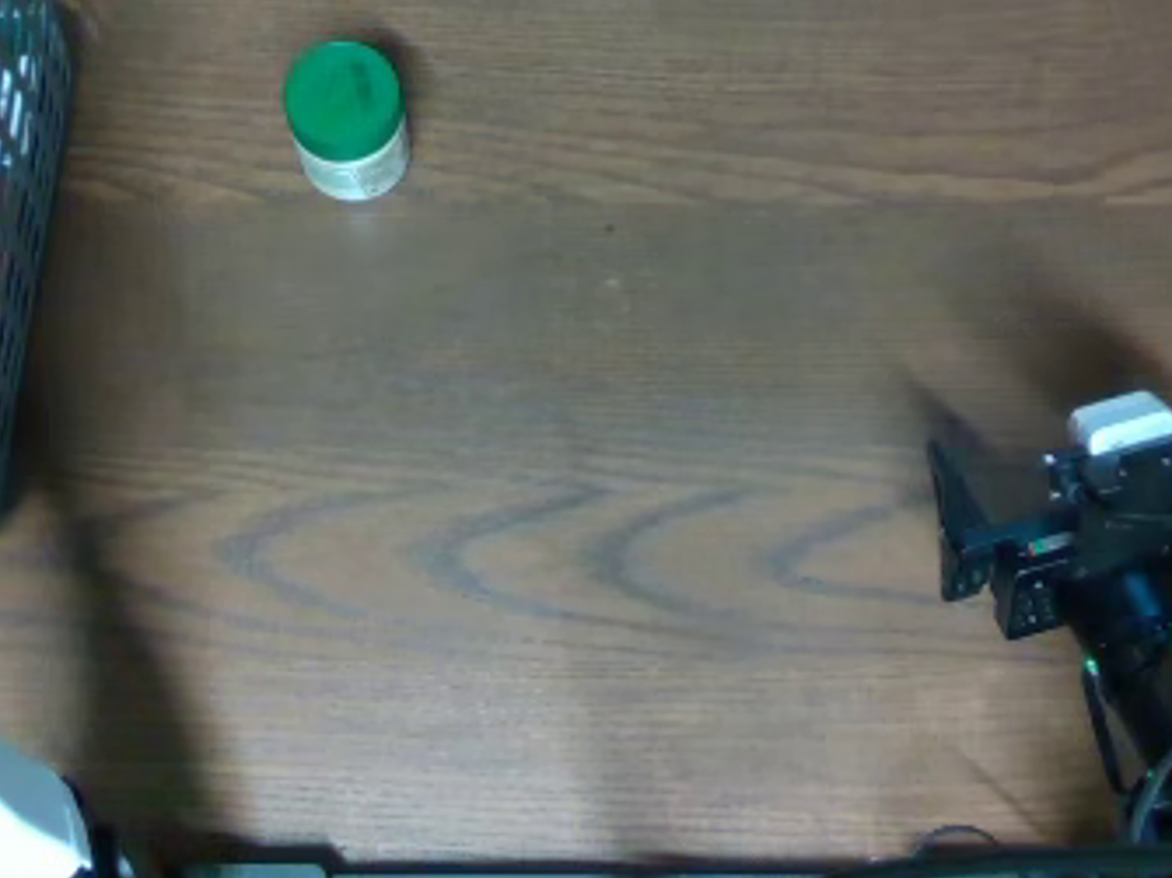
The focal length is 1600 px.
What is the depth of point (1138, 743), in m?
0.70
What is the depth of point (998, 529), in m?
0.75
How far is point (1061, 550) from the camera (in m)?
0.74
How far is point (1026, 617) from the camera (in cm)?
77.1
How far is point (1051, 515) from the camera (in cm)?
75.1
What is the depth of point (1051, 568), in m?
0.74
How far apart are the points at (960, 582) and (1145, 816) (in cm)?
14.3
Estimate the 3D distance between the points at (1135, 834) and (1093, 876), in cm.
6.1
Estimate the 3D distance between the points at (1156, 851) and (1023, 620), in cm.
14.1
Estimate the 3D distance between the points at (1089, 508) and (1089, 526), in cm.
1.0
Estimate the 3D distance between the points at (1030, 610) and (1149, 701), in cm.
7.9
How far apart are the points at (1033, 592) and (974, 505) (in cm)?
4.8
